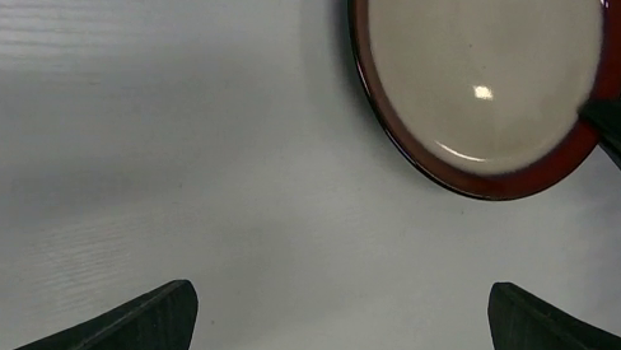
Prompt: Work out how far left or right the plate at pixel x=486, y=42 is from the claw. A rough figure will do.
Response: right by 3 in

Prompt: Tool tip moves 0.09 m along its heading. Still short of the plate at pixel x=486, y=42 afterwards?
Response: yes

